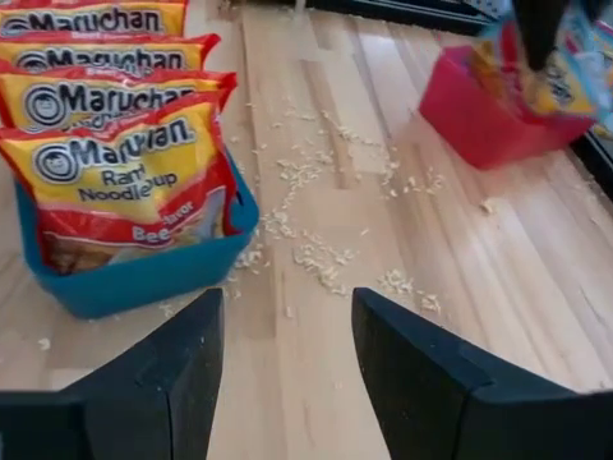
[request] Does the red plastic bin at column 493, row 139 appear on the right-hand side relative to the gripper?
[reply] yes
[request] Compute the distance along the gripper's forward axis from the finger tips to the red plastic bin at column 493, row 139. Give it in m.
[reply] 0.309 m
